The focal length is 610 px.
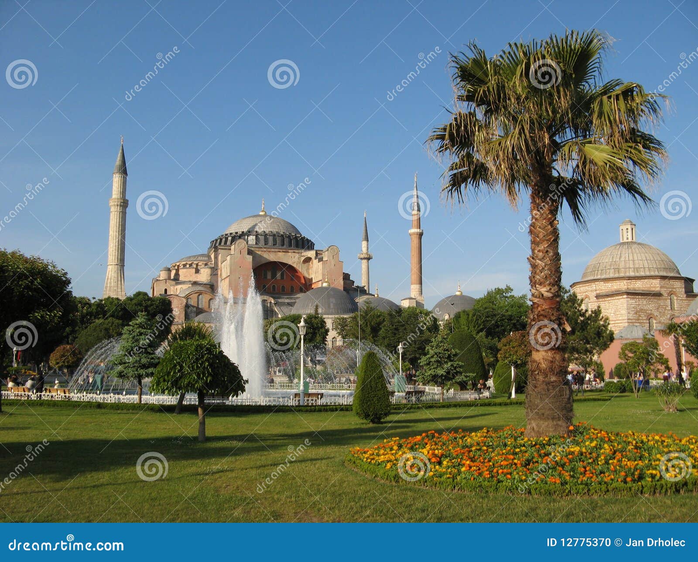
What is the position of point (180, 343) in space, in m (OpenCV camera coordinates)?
(-3.05, 1.14, 11.05)

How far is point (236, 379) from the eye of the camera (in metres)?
11.2

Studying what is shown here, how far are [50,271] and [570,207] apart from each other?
9.33 m

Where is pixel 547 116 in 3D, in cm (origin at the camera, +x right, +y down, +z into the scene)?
(263, -218, 808)

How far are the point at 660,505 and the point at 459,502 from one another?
1.92 meters

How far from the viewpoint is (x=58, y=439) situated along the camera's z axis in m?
10.5

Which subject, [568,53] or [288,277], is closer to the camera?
[568,53]

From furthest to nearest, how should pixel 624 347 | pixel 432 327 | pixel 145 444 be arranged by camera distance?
1. pixel 432 327
2. pixel 624 347
3. pixel 145 444

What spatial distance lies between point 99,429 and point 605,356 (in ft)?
126

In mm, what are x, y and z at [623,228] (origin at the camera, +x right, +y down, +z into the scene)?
(23640, -4570, 52562)

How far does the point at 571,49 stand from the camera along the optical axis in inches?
313

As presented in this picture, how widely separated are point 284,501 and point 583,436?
3.96 meters

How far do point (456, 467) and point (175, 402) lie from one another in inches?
506

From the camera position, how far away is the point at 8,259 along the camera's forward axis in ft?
34.2

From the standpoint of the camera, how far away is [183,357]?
10750mm

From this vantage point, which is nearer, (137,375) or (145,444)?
(145,444)

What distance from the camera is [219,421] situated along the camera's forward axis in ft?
47.3

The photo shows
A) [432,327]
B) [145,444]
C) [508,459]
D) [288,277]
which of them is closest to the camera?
[508,459]

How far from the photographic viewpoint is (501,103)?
27.1ft

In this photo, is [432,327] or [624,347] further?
[432,327]

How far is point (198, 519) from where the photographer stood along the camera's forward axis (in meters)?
5.47

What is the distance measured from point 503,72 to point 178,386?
7.31 m

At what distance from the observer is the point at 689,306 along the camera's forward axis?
46.4m
